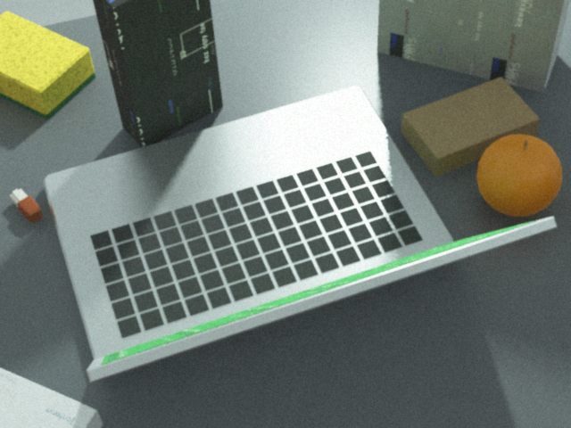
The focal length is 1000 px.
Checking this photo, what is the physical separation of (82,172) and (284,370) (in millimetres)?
274

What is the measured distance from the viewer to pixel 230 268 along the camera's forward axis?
832 mm

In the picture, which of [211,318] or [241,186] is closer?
[211,318]

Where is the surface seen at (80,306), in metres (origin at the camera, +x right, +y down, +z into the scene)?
(-0.167, 0.076, 0.816)

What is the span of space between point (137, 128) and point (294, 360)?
0.902ft

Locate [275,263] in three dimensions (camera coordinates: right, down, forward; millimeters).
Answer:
(-9, 41, 834)

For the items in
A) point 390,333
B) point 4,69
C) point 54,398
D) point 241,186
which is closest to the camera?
point 54,398

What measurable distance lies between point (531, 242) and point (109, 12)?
40.5cm

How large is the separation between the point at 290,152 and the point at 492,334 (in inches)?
9.90

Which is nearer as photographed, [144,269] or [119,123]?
[144,269]

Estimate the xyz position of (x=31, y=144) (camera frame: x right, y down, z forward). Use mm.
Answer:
(-242, -66, 950)

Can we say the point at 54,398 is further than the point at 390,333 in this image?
No

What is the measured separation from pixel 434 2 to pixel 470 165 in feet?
0.524

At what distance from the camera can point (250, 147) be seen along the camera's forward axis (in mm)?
920

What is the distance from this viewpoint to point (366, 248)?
2.757ft

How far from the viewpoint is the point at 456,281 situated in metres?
0.831

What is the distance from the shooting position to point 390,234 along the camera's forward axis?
0.849 metres

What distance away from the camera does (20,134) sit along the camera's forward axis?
0.959 metres

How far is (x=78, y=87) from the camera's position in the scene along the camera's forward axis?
0.988 metres

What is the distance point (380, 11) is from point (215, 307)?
0.351m

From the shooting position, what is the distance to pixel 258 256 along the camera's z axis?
841 millimetres

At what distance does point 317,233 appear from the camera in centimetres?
85.3

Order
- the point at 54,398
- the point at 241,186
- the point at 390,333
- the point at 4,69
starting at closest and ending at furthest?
1. the point at 54,398
2. the point at 390,333
3. the point at 241,186
4. the point at 4,69
